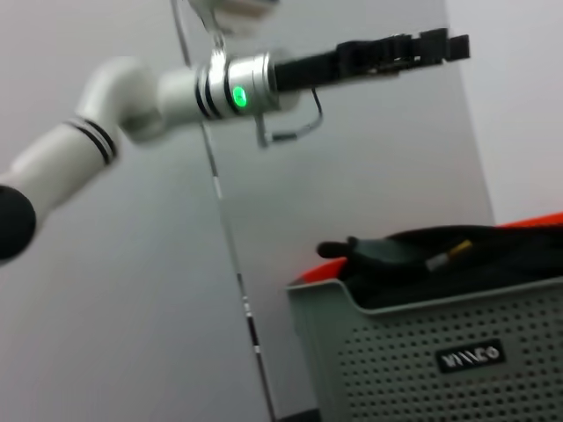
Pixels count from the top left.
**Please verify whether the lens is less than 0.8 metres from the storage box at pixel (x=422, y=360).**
Yes.

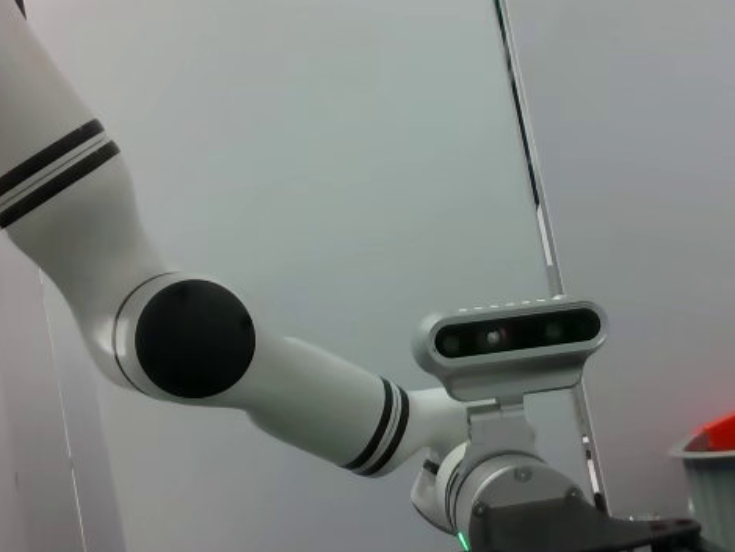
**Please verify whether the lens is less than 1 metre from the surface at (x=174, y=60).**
Yes.

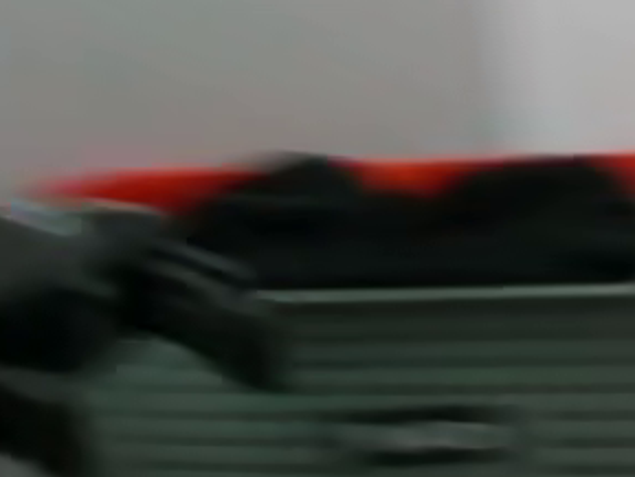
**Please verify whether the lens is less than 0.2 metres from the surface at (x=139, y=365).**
No.

